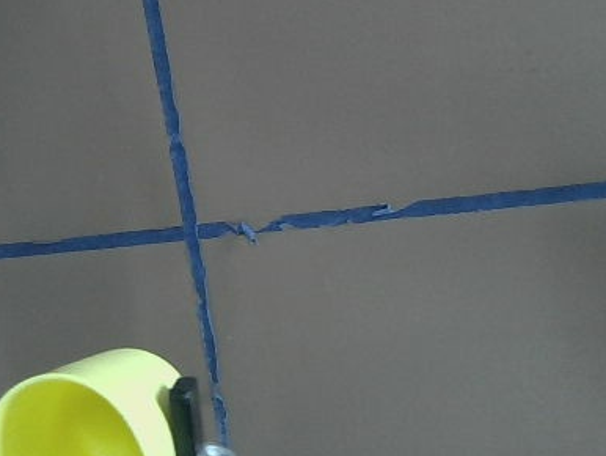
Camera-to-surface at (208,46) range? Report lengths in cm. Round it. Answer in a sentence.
Seen from the camera, the surface at (208,46) lies at a depth of 43 cm.
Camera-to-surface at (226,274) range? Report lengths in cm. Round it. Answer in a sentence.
Seen from the camera, the surface at (226,274) lies at a depth of 47 cm.
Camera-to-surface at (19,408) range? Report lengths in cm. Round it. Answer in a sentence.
Seen from the camera, the surface at (19,408) lies at a depth of 28 cm.
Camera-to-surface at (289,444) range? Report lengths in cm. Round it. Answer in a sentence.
Seen from the camera, the surface at (289,444) lies at a depth of 49 cm.
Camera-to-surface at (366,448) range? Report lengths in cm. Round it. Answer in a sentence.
Seen from the camera, the surface at (366,448) lies at a depth of 49 cm.
